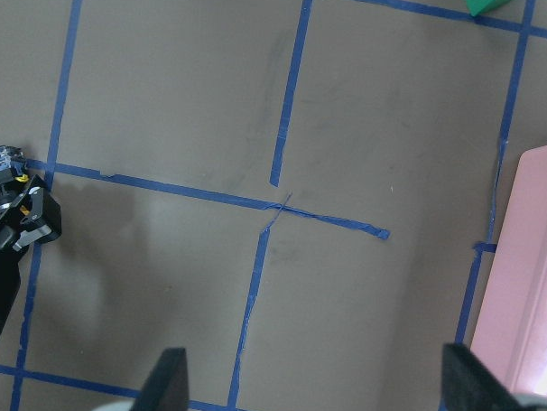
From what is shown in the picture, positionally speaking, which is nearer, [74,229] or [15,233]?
[15,233]

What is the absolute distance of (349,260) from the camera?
0.463m

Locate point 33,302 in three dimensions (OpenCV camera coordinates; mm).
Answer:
(-269, 108, 473)

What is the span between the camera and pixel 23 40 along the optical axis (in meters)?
0.452

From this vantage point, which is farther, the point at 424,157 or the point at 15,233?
the point at 424,157

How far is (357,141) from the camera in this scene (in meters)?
0.453

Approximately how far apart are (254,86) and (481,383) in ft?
1.271

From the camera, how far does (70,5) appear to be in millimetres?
449

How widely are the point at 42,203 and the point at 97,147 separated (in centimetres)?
9.7

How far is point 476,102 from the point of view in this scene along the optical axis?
44.8 centimetres

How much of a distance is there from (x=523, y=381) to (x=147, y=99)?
1.499 ft

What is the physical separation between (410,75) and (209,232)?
27.6 centimetres

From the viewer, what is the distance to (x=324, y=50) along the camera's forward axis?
0.447 meters

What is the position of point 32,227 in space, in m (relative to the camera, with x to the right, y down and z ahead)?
(-0.212, 0.019, 0.371)

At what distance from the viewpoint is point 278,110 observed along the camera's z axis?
453 mm

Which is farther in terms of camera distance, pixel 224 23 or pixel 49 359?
pixel 49 359

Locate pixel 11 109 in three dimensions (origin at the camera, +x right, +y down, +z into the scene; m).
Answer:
(-0.285, -0.104, 0.458)

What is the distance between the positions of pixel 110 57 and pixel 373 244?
34.9cm

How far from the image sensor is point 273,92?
45.1 cm

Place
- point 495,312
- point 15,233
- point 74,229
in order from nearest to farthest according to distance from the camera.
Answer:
point 15,233
point 495,312
point 74,229

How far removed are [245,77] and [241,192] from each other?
12.4cm

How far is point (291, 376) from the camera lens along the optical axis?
1.553 feet

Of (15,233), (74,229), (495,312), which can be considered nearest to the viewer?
(15,233)
